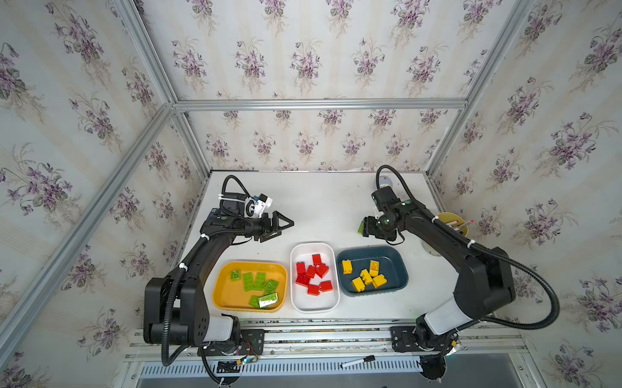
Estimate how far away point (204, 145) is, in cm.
117.0
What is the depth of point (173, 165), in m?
0.995
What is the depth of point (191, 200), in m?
1.139
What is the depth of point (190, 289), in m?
0.417
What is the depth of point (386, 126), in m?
1.122
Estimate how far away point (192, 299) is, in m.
0.413
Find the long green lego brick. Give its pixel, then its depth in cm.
(248, 277), 86.6 cm
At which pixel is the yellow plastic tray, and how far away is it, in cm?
(229, 294), 83.3 cm
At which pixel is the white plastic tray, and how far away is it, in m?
(315, 265), 0.899 m
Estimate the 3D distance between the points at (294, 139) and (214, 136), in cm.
38.9
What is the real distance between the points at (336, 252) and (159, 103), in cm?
88.0
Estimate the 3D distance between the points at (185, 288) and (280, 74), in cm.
84.7
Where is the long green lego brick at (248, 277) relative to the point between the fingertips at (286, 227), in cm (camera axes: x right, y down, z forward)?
-14.5, 19.2, 5.9
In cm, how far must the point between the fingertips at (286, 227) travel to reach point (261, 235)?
10.5
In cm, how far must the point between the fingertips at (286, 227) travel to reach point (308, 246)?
14.8
